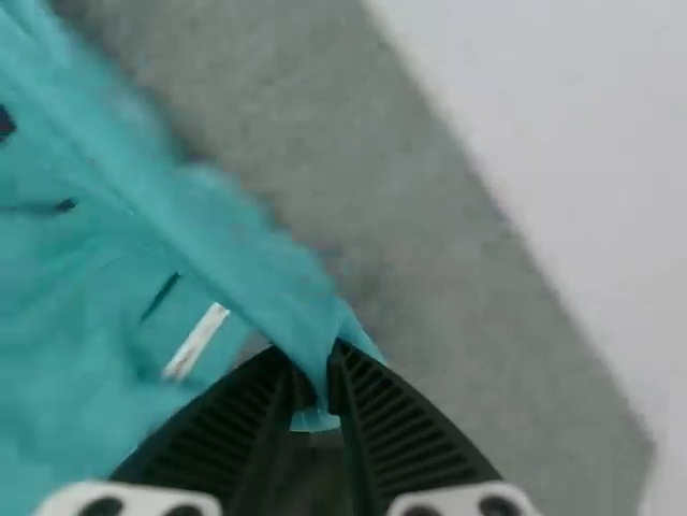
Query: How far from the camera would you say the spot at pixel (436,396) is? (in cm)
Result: 34.8 cm
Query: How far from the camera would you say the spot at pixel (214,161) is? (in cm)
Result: 26.4 cm
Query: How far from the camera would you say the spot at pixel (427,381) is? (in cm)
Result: 34.5 cm
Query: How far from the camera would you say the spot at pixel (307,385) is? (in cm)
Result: 12.3 cm
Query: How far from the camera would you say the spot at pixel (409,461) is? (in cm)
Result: 8.5 cm
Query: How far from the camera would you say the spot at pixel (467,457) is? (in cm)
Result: 8.5 cm
